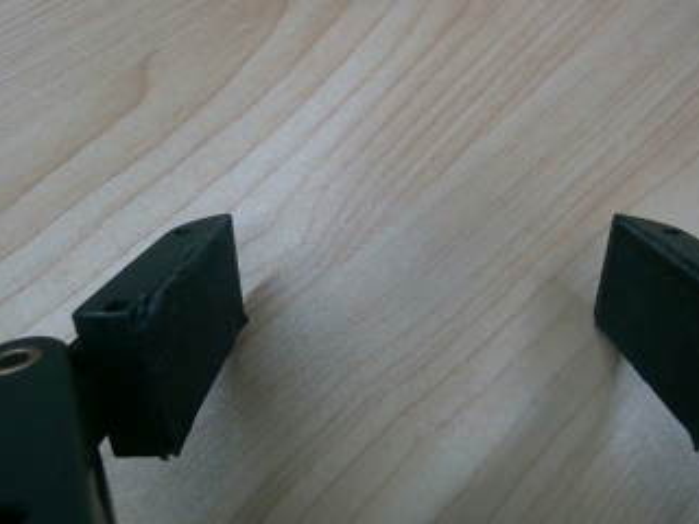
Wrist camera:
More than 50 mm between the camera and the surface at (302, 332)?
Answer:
yes
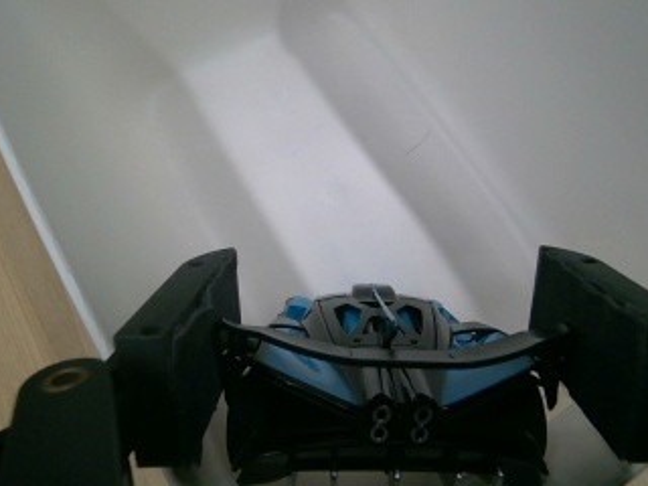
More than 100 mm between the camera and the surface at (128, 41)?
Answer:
yes
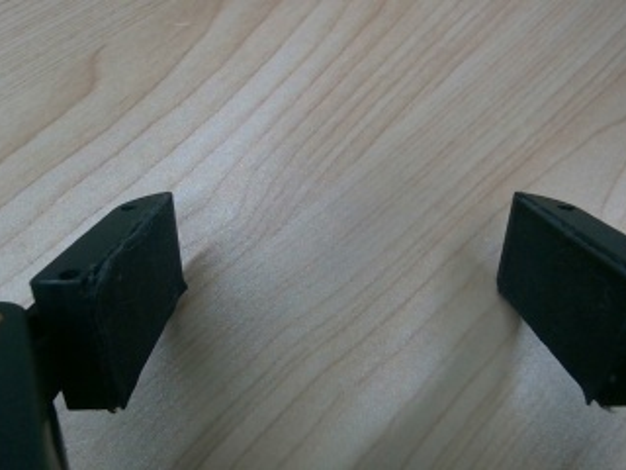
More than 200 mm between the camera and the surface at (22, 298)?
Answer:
no
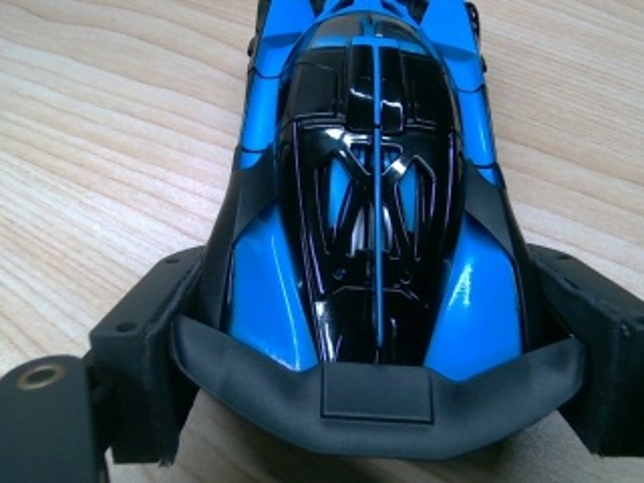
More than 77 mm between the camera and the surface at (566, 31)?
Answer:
yes
